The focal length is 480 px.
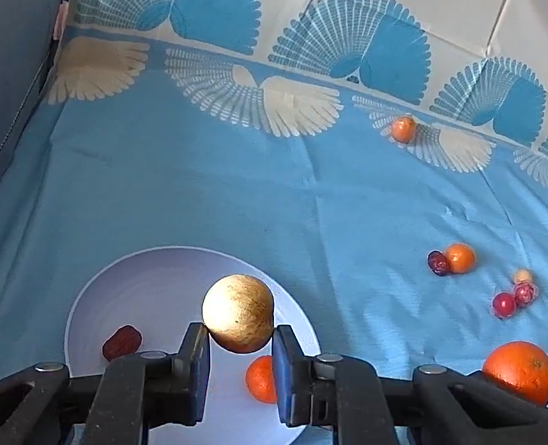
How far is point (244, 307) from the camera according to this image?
145 millimetres

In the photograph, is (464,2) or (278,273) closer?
(278,273)

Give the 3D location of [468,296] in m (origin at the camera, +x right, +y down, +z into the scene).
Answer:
(0.226, 0.085, 0.514)

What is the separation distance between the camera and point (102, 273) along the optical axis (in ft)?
1.18

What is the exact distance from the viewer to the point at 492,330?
1.597 feet

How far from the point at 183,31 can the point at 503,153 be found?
59.5cm

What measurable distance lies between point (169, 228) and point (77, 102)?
0.23 m

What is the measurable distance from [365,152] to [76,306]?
0.46 metres

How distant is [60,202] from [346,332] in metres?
0.30

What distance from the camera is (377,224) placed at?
55.7cm

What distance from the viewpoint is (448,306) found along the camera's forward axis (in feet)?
1.62

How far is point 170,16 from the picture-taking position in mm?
620

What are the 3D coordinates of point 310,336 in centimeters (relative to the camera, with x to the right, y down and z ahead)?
(3.1, 9.4, 38.6)

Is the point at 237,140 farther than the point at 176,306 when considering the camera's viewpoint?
Yes

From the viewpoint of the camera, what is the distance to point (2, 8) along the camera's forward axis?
41.1cm

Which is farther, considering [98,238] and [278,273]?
[278,273]

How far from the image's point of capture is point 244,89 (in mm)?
668
